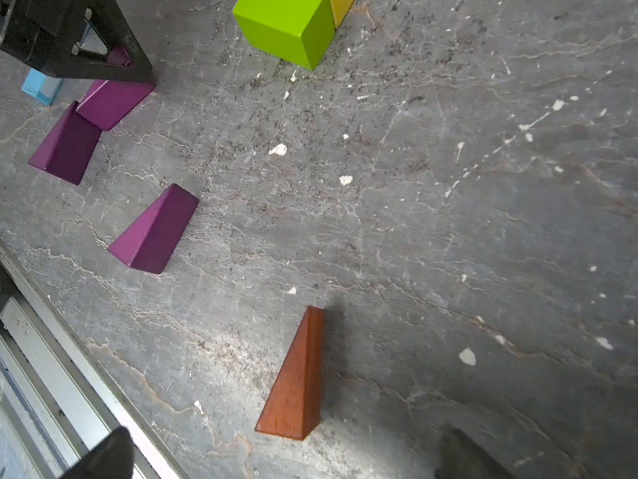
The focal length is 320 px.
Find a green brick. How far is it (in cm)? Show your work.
Position in the image: (284, 15)
Edge pixels: (238, 1), (333, 38)
Span in the image = sqrt((333 - 238)^2 + (38 - 1)^2) = 102 px
True span: about 6.7 cm
Depth = focal length * true span / span in the image = 320 * 6.7 / 102 = 21.0 cm
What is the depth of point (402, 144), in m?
0.191
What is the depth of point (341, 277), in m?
0.188
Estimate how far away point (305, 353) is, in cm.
15.7
